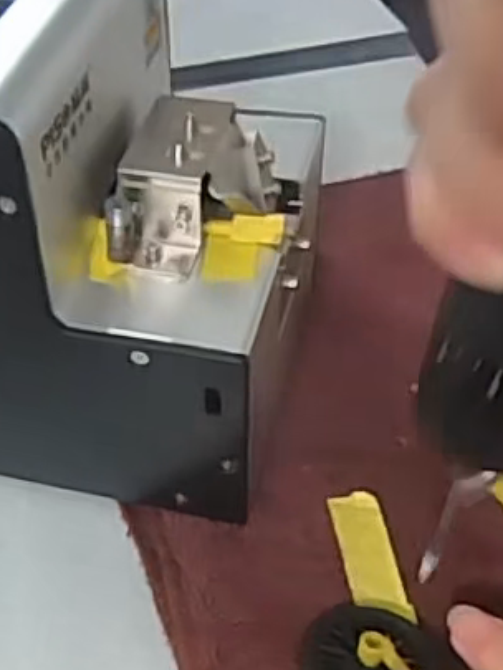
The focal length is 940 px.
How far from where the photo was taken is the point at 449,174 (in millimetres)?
179

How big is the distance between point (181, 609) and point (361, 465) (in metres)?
0.08

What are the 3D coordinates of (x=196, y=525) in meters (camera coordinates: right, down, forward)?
(-0.018, 0.061, 0.298)

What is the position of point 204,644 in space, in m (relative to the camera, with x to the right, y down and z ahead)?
(-0.014, 0.090, 0.268)

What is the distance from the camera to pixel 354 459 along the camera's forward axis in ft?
1.04

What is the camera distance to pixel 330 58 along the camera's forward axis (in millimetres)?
543

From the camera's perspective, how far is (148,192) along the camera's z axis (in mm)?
278

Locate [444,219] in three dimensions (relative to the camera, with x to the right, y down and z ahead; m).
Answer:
(0.035, -0.021, 0.184)

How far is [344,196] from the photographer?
0.43 meters

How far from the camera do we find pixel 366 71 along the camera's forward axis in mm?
540

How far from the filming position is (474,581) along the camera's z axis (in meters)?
0.29

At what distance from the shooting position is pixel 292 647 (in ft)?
0.89

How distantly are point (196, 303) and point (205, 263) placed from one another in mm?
26

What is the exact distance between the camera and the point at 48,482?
0.31 meters
